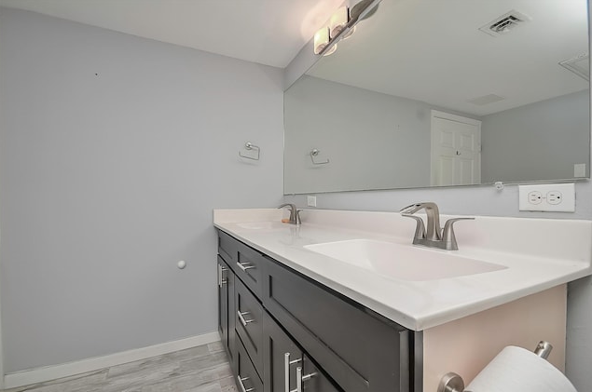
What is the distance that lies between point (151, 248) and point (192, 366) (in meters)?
0.81

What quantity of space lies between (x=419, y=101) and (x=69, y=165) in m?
2.00

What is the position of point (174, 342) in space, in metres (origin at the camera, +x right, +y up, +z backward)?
(-0.85, -1.02, -1.81)

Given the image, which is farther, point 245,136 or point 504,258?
point 245,136

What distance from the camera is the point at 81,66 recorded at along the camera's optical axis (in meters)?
1.62

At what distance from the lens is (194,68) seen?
6.29 feet

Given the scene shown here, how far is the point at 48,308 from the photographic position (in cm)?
154

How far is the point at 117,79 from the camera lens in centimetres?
170

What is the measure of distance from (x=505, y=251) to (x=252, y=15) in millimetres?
1737

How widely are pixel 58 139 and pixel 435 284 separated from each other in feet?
6.82

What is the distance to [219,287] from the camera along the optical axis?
1.88m

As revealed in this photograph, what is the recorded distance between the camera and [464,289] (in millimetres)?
481

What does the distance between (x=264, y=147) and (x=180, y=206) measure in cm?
79

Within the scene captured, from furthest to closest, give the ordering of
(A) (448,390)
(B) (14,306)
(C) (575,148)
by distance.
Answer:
(B) (14,306) → (C) (575,148) → (A) (448,390)

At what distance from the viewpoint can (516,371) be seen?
414mm

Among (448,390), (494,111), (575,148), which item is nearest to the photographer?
(448,390)

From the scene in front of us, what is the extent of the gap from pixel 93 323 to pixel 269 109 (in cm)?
194

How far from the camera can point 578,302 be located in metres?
0.65

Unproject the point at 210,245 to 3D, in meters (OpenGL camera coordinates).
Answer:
(-0.65, -0.37, -1.94)

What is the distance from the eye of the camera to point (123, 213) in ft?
5.62

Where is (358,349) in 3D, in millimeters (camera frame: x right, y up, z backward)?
(114, -280, -473)

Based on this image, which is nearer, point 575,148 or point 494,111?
point 575,148

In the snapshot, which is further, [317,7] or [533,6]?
[317,7]
